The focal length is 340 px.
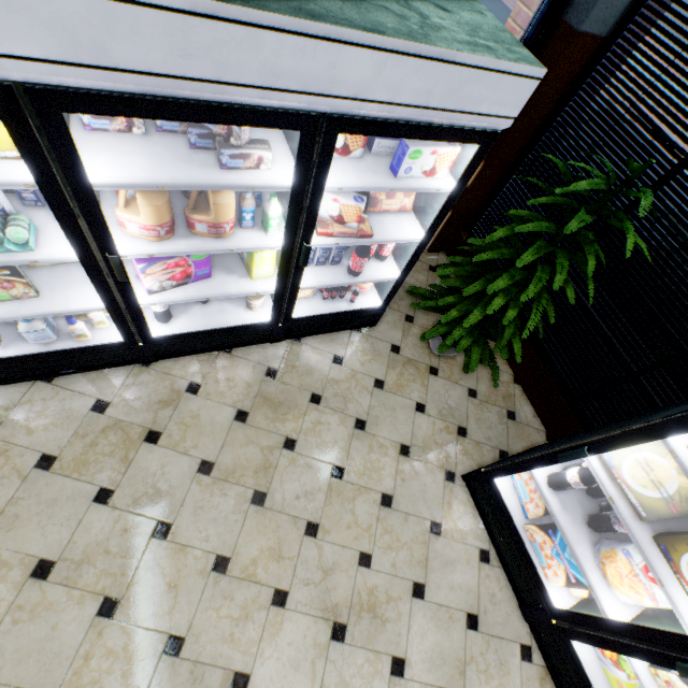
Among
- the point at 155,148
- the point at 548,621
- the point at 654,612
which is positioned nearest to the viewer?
the point at 155,148

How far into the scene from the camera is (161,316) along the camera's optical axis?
98.8 inches

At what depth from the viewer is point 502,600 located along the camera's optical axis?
8.50ft

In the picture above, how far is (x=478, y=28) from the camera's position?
160 centimetres

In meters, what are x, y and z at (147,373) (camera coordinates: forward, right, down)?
(2.70, -1.54, 0.23)

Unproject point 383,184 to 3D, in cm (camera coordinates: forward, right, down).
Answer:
(197, 23, -92)

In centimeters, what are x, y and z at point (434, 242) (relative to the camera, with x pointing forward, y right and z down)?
(415, 110, -123)

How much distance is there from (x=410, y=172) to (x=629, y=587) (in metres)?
2.75

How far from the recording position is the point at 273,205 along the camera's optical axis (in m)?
1.96

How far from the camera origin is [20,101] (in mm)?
1104

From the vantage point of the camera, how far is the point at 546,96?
2.81m

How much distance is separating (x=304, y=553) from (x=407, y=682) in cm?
101

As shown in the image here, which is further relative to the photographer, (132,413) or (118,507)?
(132,413)

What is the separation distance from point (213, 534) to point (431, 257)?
11.9 feet

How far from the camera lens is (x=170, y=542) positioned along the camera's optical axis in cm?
223

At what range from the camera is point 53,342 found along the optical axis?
7.67 feet

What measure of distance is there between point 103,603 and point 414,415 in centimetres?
249

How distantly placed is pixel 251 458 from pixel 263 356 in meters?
0.87

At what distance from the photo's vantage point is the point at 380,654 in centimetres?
224

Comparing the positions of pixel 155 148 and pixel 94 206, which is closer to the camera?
pixel 94 206

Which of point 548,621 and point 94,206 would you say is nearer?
point 94,206

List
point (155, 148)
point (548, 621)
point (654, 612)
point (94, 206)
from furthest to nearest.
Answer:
1. point (548, 621)
2. point (654, 612)
3. point (155, 148)
4. point (94, 206)

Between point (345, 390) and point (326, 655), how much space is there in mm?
1795
